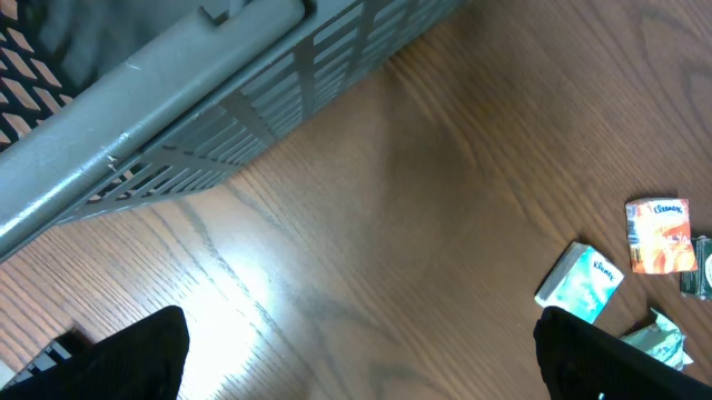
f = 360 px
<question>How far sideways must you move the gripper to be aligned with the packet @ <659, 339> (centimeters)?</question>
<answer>29.9cm right.</answer>
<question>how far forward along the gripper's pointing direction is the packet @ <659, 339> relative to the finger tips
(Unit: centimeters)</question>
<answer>About 18.9cm.</answer>
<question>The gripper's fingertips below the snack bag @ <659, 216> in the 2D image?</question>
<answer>Yes.</answer>
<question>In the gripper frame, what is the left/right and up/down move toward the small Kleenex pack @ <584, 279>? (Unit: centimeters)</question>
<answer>21.9cm right / 14.9cm down.</answer>
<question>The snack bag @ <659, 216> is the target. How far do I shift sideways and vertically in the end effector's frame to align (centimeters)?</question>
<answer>29.7cm right / 9.7cm down.</answer>
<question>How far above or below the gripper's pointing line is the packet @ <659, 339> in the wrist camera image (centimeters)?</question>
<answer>20.9cm down.</answer>
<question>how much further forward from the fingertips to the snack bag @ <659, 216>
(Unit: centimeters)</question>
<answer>About 24.1cm.</answer>
